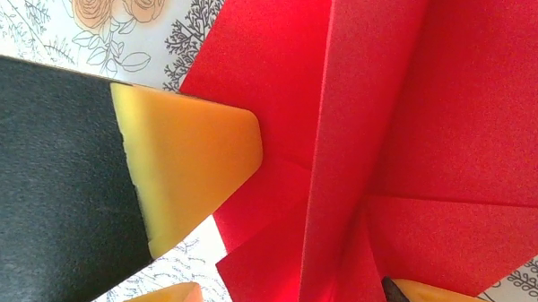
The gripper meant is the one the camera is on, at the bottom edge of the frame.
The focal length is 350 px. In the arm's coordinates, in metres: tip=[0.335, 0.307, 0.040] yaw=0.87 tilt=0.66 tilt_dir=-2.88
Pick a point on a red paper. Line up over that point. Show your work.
Red paper: at (403, 75)
Spot straight below the gripper: (295, 294)
Gap right in the picture: about 0.025 m
Gap up in the picture: about 0.057 m
Picture right, in the arm's axes = (cos(yaw), sin(yaw)) = (cos(0.87), sin(0.87)) = (0.645, 0.764)
Picture up, in the arm's axes = (-sin(yaw), cos(yaw)) = (-0.764, 0.645)
Move = gap right * picture right + gap up * picture up = 0.025 * (0.645, 0.764) + 0.057 * (-0.764, 0.645) = (-0.027, 0.056) m
New position = tip + move = (0.335, 0.307) + (-0.027, 0.056) = (0.308, 0.363) m
Distance to move = sqrt((-0.027)^2 + 0.056^2) = 0.062 m
Lined up before the move (within 0.02 m)? 0.062 >= 0.02, so no
